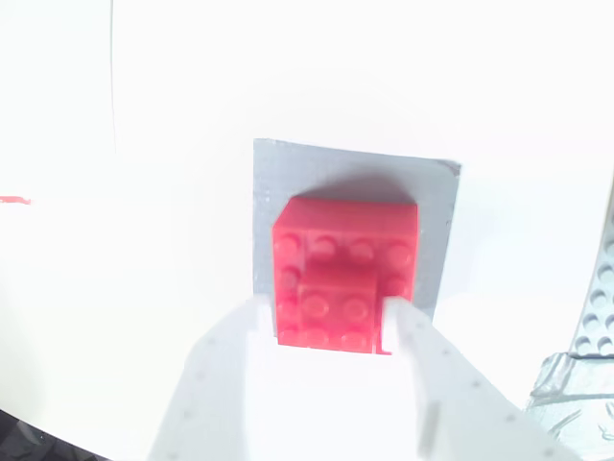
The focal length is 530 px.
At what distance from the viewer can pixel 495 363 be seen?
13.9 cm

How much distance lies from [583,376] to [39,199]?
0.179 meters

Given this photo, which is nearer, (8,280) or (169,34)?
(169,34)

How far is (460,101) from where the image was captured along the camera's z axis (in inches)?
4.49

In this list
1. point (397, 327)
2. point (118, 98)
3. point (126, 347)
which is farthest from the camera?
point (126, 347)

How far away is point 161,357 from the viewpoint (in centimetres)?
15.6

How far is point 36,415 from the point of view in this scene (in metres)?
0.191

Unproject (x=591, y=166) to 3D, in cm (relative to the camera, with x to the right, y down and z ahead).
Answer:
(6.3, -1.1, 11.4)

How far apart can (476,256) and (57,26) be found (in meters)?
0.132

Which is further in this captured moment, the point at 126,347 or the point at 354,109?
the point at 126,347

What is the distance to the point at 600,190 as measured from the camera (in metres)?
0.116

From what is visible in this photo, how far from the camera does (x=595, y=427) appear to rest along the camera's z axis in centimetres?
14.3

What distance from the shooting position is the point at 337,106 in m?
0.119

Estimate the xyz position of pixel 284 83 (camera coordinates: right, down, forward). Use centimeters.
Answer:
(-1.2, -2.9, 11.9)

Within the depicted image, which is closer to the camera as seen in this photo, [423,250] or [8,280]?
[423,250]

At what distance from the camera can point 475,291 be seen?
0.132 meters

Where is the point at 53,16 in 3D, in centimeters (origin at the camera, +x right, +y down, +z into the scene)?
(-8.1, -5.6, 11.8)

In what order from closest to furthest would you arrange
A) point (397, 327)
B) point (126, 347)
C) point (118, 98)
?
point (397, 327)
point (118, 98)
point (126, 347)

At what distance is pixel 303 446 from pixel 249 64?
12.3cm

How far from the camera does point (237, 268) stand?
0.139 meters

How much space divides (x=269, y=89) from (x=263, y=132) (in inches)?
0.41

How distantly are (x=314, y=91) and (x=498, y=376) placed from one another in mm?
95

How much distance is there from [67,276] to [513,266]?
13.7 centimetres
